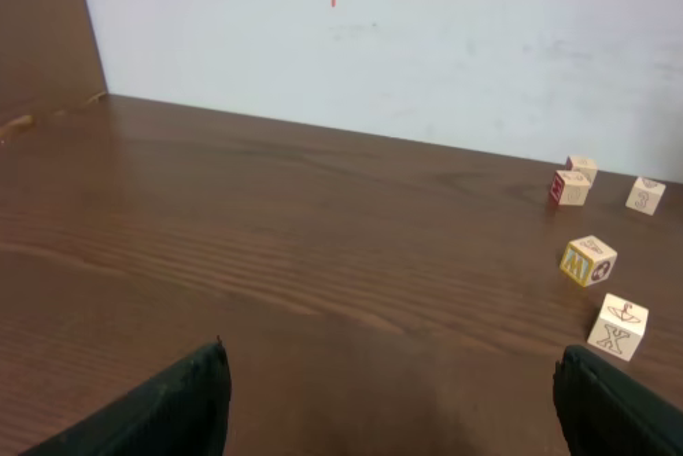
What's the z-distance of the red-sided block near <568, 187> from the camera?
48.6 cm.

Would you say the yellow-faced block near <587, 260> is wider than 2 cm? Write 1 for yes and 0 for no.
1

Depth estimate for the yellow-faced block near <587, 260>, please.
37.4 cm.

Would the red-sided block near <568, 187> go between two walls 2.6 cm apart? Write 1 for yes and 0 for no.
0

